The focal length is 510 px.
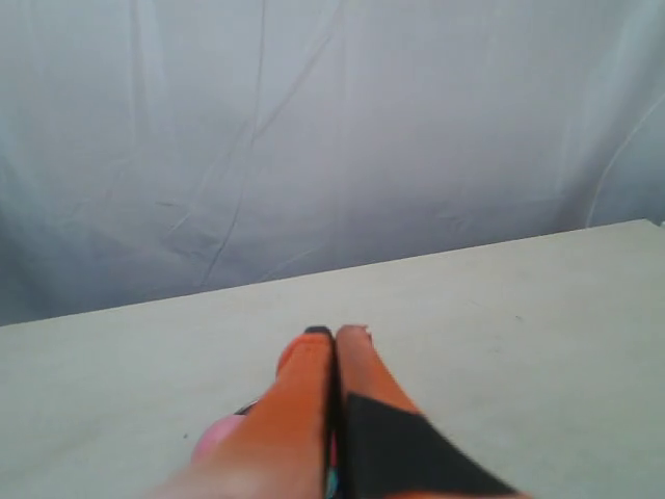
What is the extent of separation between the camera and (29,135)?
68.9 centimetres

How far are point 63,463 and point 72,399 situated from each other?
0.080 metres

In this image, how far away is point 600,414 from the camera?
0.591m

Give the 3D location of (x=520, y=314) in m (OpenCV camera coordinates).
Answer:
(0.273, 0.127, 0.743)

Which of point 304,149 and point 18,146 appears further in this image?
point 304,149

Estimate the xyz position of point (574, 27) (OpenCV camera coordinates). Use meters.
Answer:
(0.408, -0.333, 0.867)

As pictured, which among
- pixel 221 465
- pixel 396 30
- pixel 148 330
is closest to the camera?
pixel 221 465

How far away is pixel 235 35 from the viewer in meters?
0.700

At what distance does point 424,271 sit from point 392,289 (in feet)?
0.260

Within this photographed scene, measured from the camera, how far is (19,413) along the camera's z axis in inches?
21.25

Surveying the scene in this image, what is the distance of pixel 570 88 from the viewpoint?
3.049 ft

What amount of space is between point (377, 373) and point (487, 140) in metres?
0.903

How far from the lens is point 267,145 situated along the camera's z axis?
0.804 meters

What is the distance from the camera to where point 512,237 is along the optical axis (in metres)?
1.093

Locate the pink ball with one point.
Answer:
(210, 438)

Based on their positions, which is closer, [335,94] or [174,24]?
[174,24]

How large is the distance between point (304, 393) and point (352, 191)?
820 millimetres

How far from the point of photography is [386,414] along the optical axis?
8.0cm
